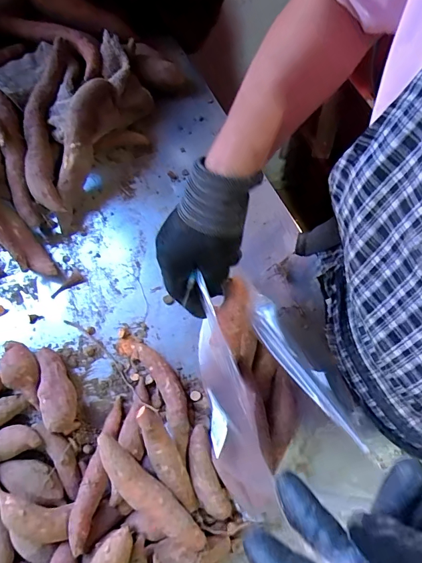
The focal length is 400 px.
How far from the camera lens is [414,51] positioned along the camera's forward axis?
221mm

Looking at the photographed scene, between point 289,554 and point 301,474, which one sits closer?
point 289,554

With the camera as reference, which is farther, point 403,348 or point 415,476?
point 403,348

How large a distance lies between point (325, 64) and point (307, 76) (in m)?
0.022

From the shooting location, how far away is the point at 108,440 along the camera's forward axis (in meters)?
0.399

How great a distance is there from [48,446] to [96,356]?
0.108 meters

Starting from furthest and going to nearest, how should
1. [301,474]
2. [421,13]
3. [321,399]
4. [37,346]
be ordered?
1. [37,346]
2. [301,474]
3. [321,399]
4. [421,13]

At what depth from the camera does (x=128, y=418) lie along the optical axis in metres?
0.435

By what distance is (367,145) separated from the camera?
0.252 m

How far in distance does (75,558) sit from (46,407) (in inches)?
5.68

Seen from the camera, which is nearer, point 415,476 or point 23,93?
point 415,476

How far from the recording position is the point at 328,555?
21.6 cm

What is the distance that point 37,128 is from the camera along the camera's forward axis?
1.662 ft

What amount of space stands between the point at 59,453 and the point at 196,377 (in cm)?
16.7

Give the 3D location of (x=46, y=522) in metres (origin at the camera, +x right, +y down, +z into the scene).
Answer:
(-0.156, 0.228, 0.380)

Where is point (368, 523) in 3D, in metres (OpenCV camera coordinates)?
(0.082, 0.126, 0.208)

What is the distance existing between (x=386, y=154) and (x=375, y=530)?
0.206m

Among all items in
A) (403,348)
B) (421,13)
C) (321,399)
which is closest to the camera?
(421,13)

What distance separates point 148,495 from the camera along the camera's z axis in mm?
382

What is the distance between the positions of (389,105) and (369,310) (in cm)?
13.3

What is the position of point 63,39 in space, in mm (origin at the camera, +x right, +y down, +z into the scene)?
(-192, -315, 523)

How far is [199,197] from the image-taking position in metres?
0.331

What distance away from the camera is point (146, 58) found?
1.820 ft
